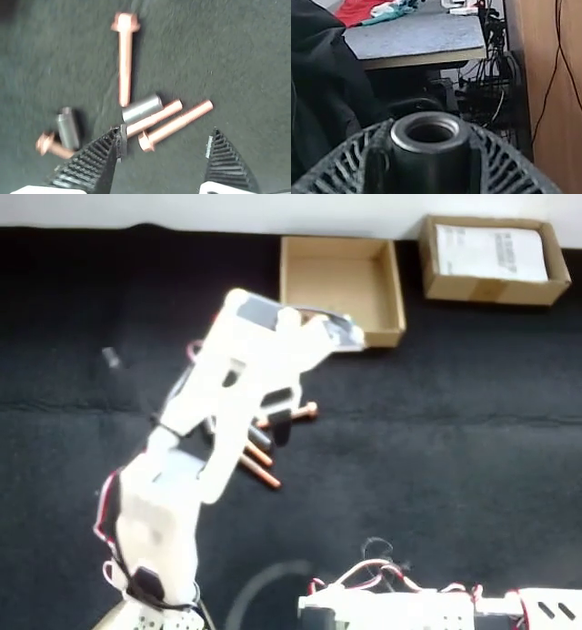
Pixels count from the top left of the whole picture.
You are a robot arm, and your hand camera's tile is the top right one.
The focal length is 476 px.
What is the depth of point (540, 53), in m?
1.20
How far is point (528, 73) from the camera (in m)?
1.22
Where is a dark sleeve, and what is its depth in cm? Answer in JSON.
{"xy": [428, 193], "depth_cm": 12.1}
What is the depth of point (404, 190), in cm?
12.2
